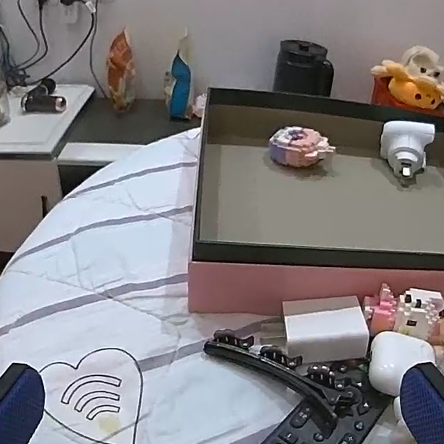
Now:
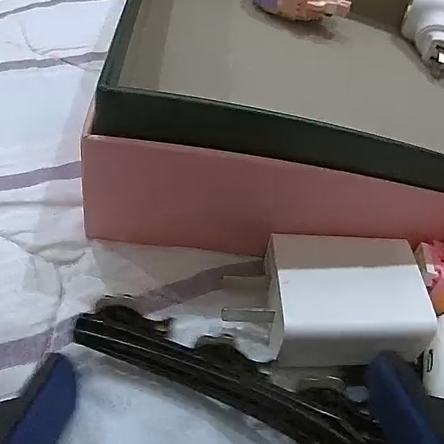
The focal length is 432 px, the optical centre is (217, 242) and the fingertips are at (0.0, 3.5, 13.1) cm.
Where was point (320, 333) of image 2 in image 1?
[307, 343]
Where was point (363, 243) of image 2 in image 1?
[332, 300]
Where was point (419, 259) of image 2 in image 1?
[361, 305]
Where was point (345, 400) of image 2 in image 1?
[325, 377]
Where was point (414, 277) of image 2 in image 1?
[358, 314]
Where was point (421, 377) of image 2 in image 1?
[367, 365]
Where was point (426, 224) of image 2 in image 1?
[365, 286]
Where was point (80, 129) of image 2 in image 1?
[183, 258]
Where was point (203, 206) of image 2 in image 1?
[246, 291]
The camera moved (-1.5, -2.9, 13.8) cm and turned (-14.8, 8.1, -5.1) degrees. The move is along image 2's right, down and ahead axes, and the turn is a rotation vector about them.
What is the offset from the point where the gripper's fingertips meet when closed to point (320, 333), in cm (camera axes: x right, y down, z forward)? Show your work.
In image 1: (307, 343)
Lens distortion: small
Corrected for the turn = (307, 343) rotated by (14.8, -8.1, 5.1) degrees = (239, 233)
Shift in y = 233 - 333 = -100 px
Pixels from centre = 233 - 242 = -9 px
Depth = (focal length × move down - pixels from centre × move ahead) / shift = (432 × (-2.9) - (-9) × 13.8) / (-100) = (-1252.8 - (-124.2)) / (-100) = -1128.6 / (-100) = 11.3 cm
Right of the camera ≈ 2.8 cm
Down from the camera ≈ 2.5 cm
From the fingertips = (right, down, depth) - fingertips = (2.8, 2.5, 11.3) - (0.0, 3.5, 13.1) = (2.8, -1.0, -1.8) cm
Between the fingers? maybe
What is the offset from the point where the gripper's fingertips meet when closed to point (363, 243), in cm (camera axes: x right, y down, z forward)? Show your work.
In image 1: (332, 300)
Lens distortion: small
Corrected for the turn = (332, 300) rotated by (14.8, -8.1, 5.1) degrees = (268, 195)
Shift in x = 268 - 363 = -95 px
Pixels from centre = 268 - 217 = 51 px
Depth = (focal length × move right - pixels from centre × move ahead) / shift = (432 × (-1.5) - 51 × 13.8) / (-95) = (-648 - 703.8) / (-95) = -1351.8 / (-95) = 14.2 cm
Right of the camera ≈ 5.0 cm
Down from the camera ≈ 0.0 cm
From the fingertips = (right, down, depth) - fingertips = (5.0, 0.0, 14.2) - (0.0, 3.5, 13.1) = (5.0, -3.5, 1.1) cm
Between the fingers? no
